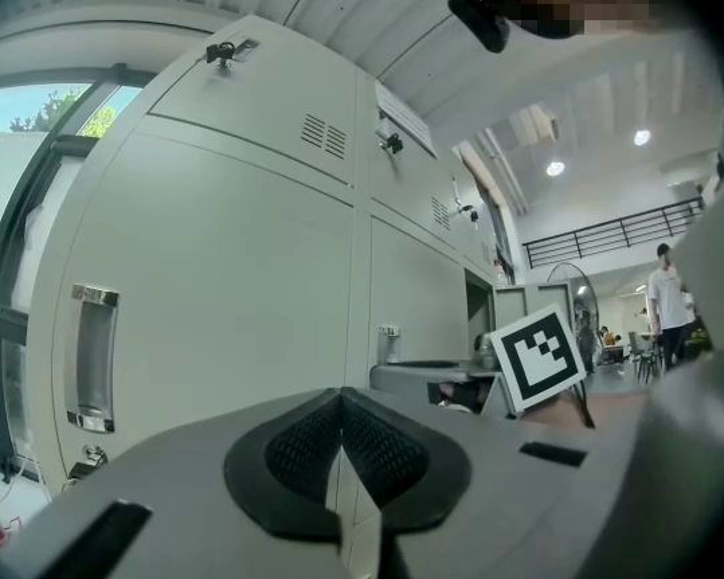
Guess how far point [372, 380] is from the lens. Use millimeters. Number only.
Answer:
210
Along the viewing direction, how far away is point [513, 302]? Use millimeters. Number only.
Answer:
572
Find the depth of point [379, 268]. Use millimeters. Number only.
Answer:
260
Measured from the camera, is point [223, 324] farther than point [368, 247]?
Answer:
no
